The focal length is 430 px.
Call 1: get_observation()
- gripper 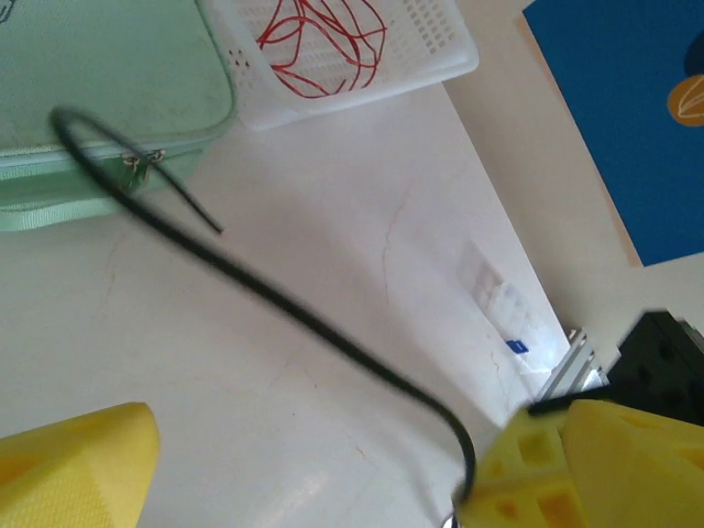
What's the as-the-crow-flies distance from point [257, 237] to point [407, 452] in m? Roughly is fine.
0.26
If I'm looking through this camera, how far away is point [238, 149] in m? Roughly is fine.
0.41
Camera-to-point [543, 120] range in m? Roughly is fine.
0.66
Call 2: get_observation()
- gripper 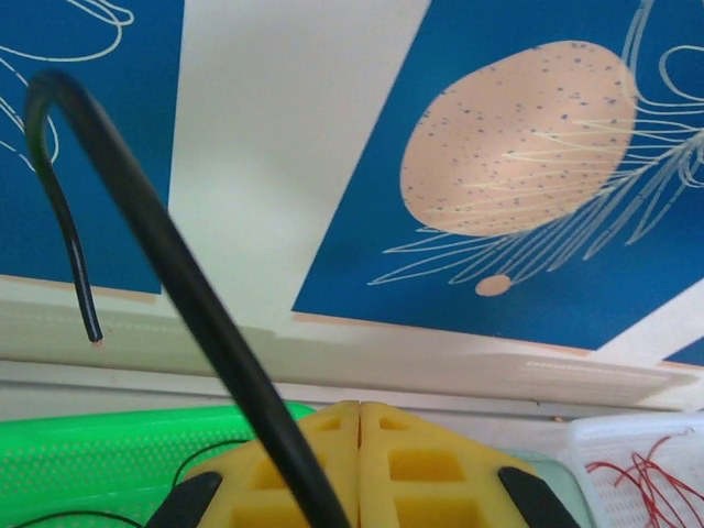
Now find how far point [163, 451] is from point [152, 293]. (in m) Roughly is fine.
0.14
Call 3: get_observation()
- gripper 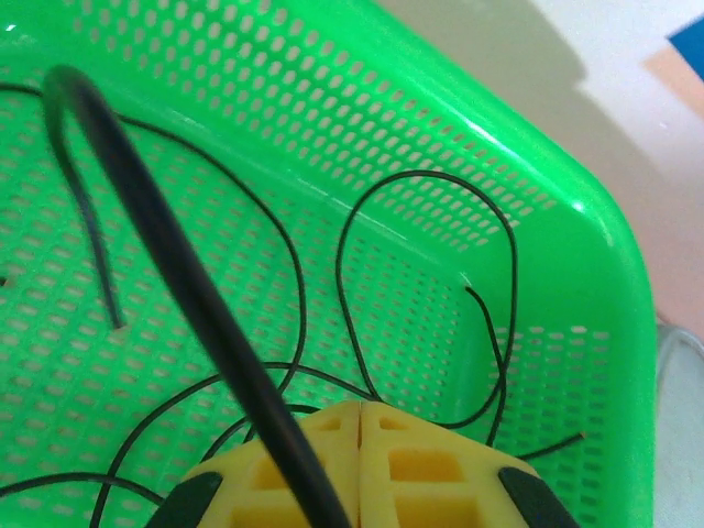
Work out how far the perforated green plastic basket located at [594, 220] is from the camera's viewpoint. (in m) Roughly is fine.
0.22
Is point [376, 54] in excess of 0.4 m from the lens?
No.
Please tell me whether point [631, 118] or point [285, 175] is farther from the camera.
point [631, 118]
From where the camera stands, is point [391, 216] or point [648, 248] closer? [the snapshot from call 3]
point [391, 216]
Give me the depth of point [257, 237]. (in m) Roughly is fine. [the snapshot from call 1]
0.40
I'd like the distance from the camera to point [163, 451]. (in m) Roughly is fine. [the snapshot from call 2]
0.38
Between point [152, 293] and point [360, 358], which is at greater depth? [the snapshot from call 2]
point [360, 358]
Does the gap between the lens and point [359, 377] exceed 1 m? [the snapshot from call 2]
No.
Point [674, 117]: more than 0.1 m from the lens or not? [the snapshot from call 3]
Yes.
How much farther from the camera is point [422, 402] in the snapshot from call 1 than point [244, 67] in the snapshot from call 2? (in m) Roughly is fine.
0.21
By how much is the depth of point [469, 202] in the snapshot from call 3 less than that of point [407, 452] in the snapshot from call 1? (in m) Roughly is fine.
0.19
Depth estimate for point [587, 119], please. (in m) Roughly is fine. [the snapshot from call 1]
0.62
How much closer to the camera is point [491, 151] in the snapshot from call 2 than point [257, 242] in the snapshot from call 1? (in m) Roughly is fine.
0.08
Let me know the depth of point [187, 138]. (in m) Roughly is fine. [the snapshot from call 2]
0.28
